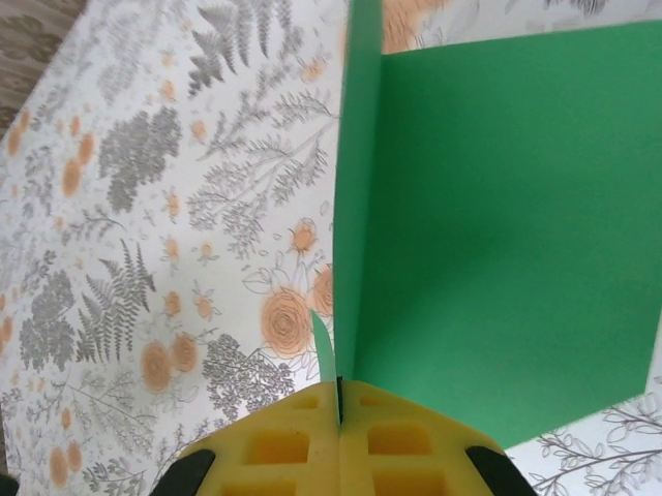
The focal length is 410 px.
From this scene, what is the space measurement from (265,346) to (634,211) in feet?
0.679

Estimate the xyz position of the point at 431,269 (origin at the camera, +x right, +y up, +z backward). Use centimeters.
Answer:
(4.4, -1.0, -18.4)

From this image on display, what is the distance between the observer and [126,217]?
1.181ft

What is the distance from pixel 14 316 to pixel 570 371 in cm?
60.1

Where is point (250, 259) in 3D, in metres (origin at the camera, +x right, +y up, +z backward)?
(-0.056, -0.008, -0.270)

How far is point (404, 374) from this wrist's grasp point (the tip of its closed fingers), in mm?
100

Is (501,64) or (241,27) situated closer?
(501,64)

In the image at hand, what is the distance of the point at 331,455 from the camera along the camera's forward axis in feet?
0.205

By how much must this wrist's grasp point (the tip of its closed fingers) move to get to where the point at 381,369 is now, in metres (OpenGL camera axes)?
(0.021, -0.022, -0.096)

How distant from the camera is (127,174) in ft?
1.189

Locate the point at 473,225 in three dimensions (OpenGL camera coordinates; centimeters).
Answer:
(6.1, 1.0, -17.6)

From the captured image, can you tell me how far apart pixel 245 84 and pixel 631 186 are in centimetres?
23.4

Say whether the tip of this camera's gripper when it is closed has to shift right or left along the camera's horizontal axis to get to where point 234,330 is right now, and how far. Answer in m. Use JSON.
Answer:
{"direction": "left", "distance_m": 0.070}

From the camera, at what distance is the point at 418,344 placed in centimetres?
18.4

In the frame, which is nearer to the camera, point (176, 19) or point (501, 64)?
point (501, 64)

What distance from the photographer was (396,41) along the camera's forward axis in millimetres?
215

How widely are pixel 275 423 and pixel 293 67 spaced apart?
0.235 metres

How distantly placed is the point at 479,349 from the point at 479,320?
0.012 m

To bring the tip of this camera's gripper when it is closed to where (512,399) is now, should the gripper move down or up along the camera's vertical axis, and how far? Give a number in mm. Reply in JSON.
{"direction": "down", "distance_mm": 29}

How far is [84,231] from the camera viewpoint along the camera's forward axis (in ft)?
1.327

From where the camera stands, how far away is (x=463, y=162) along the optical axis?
0.591 ft

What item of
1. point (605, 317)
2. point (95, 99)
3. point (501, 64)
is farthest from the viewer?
point (95, 99)

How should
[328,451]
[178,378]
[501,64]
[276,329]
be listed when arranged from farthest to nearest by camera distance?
[178,378], [276,329], [501,64], [328,451]

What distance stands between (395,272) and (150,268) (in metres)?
0.233

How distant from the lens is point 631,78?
0.497ft

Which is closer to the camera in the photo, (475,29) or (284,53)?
(475,29)

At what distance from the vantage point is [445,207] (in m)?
0.183
